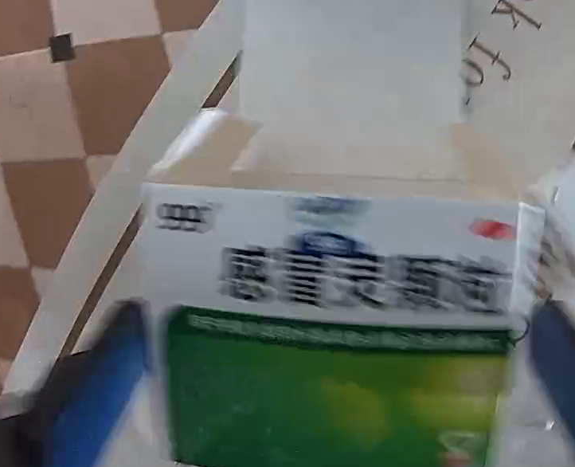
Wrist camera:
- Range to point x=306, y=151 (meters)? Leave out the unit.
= 0.173
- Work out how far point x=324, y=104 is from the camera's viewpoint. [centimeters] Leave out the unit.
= 17.1
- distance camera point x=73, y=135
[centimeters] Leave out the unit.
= 18.9
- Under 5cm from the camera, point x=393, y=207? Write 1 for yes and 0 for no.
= 0
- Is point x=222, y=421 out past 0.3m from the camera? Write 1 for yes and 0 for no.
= 0
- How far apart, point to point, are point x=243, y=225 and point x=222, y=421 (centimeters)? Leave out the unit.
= 5.3
